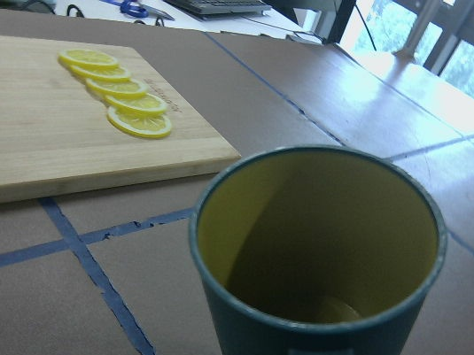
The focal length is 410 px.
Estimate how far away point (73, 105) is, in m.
0.375
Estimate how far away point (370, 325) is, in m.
0.107
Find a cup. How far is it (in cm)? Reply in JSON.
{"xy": [296, 327], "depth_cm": 10.5}
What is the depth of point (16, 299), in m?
0.233
